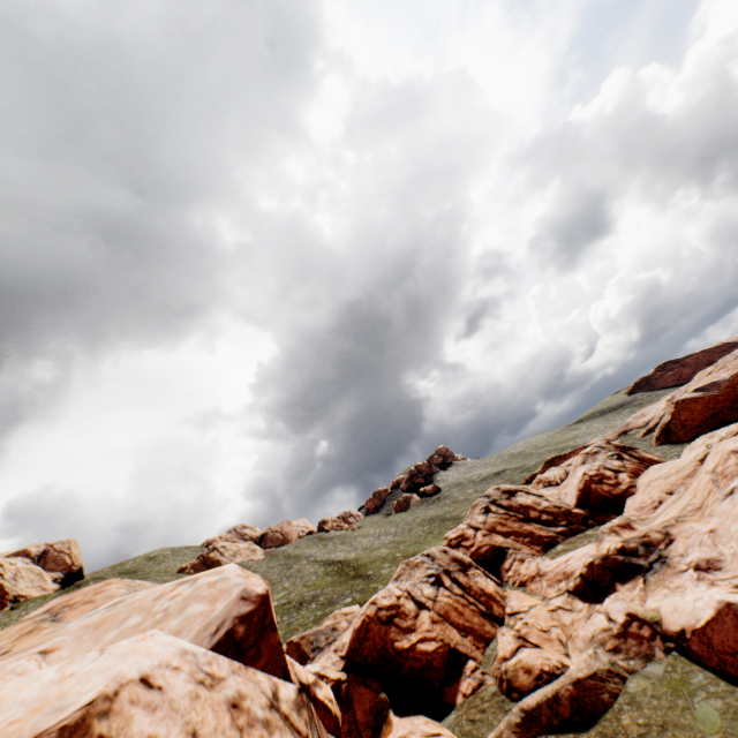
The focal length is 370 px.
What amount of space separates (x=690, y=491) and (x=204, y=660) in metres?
37.5

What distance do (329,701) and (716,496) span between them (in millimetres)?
28447

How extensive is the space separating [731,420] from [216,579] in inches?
2630

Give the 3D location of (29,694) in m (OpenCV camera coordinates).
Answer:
(-5.78, 5.54, 6.28)

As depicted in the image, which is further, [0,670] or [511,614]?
[511,614]

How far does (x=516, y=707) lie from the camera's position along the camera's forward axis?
66.6 feet

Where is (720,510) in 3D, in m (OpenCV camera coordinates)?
(23.12, 9.30, 24.30)

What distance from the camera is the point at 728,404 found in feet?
165

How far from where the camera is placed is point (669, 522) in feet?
91.7

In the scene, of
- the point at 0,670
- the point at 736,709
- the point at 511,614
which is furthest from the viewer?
the point at 511,614

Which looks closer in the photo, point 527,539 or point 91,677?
point 91,677

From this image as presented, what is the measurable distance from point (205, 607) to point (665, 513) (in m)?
35.9

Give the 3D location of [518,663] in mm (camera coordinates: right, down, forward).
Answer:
(9377, 18501, 23172)

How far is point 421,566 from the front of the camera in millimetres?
33844

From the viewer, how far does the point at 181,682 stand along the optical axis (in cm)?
704

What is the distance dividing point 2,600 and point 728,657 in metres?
102

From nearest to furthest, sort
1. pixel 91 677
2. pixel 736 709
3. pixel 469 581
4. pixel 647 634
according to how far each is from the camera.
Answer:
pixel 91 677 < pixel 736 709 < pixel 647 634 < pixel 469 581

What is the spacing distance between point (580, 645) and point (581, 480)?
2409 cm

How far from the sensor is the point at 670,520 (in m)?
28.1

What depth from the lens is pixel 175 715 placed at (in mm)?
6312

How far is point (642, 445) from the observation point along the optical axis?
5906 centimetres

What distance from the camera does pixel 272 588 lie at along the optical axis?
196 ft
